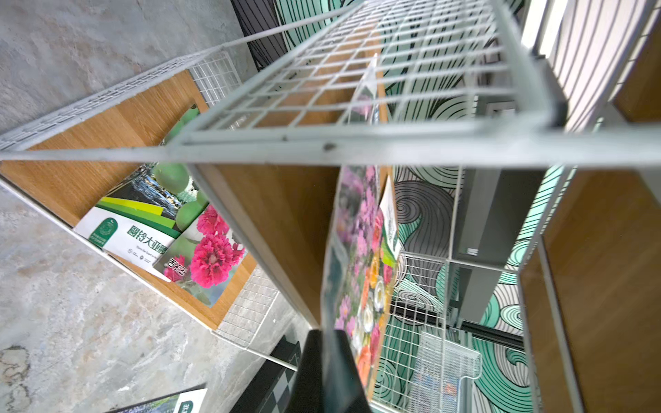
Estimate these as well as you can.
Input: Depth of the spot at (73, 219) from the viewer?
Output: 0.210 meters
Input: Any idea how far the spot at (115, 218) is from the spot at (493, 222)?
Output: 0.413 meters
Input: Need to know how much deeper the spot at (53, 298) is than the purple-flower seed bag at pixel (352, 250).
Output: 0.072 meters
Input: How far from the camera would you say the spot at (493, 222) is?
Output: 0.276 meters
